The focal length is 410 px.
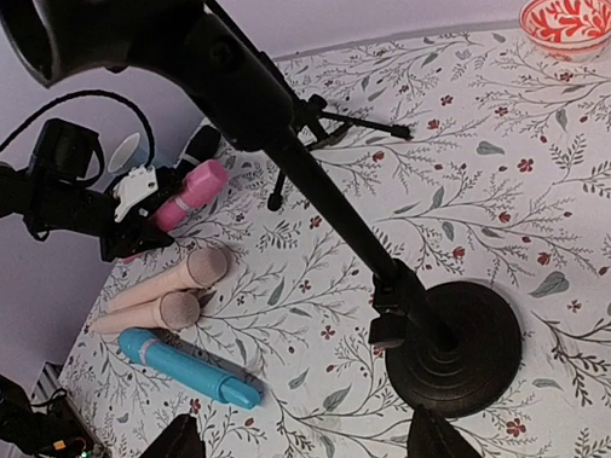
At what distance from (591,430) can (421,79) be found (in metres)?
0.439

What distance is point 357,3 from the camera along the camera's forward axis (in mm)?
583

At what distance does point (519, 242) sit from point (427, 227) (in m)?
0.092

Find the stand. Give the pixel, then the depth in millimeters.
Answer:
(450, 346), 288 millimeters

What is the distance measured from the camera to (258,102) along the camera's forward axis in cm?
11.6

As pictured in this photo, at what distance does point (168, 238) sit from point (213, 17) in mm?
488

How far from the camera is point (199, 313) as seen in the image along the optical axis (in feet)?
1.576

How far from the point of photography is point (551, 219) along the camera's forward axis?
1.031 feet

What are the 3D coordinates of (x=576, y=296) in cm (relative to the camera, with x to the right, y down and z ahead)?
(21.1, 5.3, 27.1)

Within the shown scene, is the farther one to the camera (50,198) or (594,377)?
(50,198)

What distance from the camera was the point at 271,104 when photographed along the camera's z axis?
0.118 m

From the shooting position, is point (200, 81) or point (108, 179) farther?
point (108, 179)

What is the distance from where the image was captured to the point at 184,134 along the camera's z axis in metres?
0.837

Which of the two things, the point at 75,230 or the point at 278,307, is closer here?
the point at 278,307

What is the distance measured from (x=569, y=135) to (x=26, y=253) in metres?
0.816

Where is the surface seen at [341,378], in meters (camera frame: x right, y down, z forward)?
(0.032, 0.133, 0.349)

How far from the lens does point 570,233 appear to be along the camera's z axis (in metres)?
0.298

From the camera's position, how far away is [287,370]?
0.385 metres

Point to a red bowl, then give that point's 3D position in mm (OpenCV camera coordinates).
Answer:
(568, 17), at (306, -244, 368)
